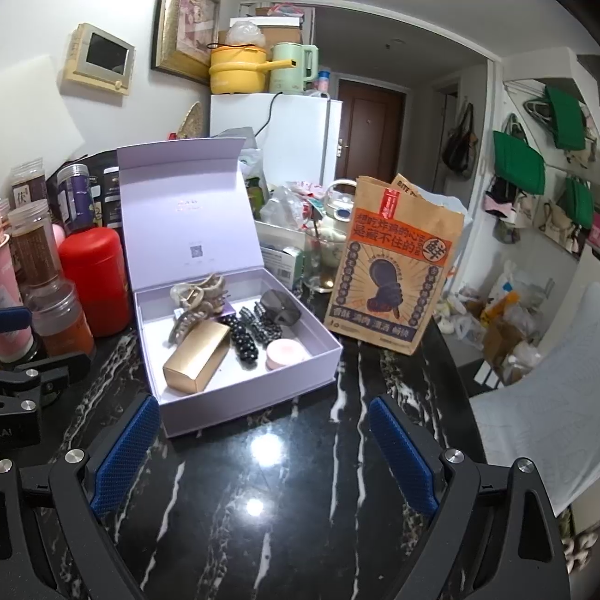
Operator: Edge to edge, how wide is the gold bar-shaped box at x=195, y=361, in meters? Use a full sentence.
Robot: In reality, the gold bar-shaped box at x=195, y=361 is 0.055 m wide.
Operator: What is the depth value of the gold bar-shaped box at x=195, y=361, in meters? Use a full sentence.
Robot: In camera coordinates, the gold bar-shaped box at x=195, y=361 has a depth of 0.321 m.
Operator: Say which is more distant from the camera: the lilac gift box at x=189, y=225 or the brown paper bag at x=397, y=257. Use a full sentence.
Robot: Of the two, the lilac gift box at x=189, y=225 and the brown paper bag at x=397, y=257, the farther is the lilac gift box.
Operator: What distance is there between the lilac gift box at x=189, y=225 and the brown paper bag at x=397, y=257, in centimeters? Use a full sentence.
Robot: The straight-line distance between the lilac gift box at x=189, y=225 and the brown paper bag at x=397, y=257 is 32.1 cm.
